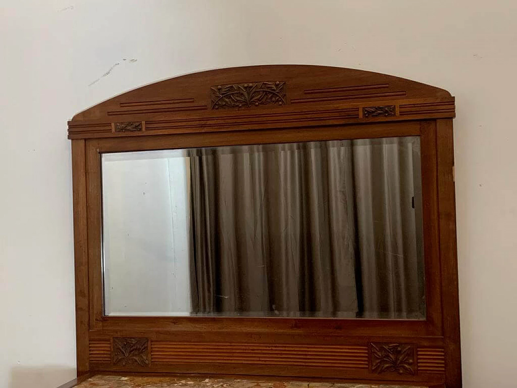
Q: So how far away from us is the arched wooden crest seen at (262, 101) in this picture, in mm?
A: 2200 millimeters
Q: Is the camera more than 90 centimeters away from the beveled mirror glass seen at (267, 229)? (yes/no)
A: yes
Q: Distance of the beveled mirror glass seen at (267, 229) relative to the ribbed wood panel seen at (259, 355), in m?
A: 0.353 meters
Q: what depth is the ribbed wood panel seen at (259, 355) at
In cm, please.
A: 218.0 centimeters
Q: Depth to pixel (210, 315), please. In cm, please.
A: 221.1 centimeters
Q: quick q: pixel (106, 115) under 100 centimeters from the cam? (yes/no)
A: no
